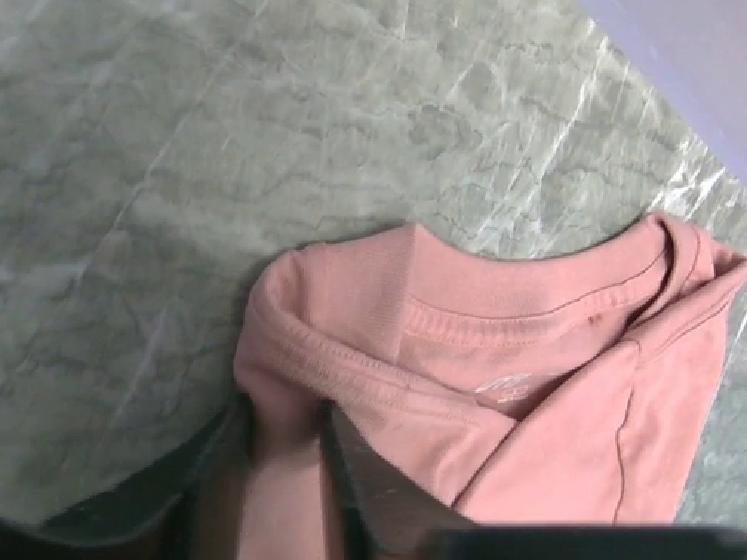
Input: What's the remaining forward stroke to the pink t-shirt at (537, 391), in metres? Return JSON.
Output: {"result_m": 0.041}
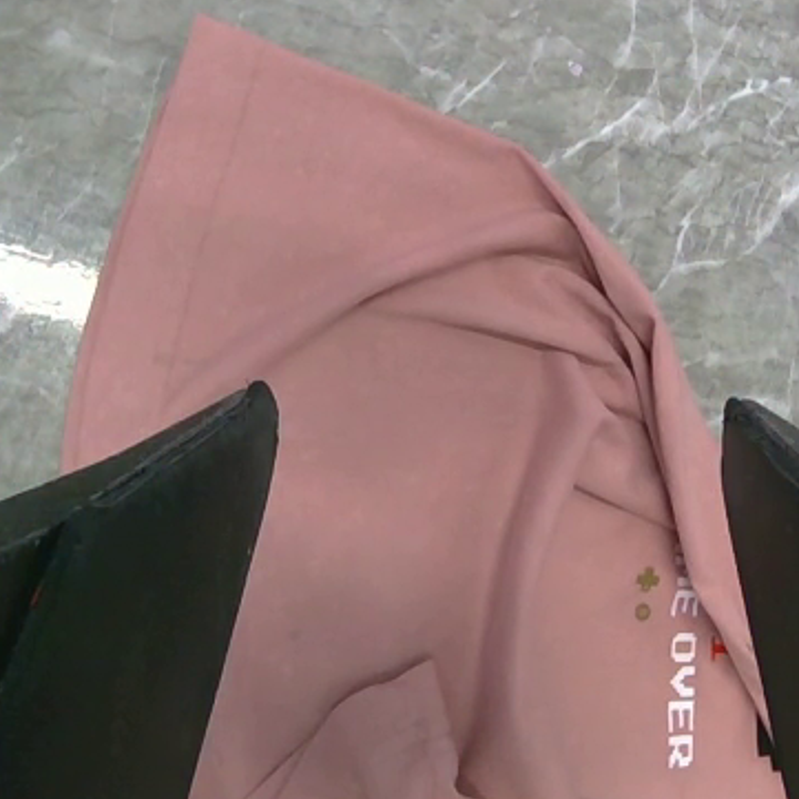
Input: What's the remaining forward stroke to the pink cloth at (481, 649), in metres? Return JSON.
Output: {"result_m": 0.031}
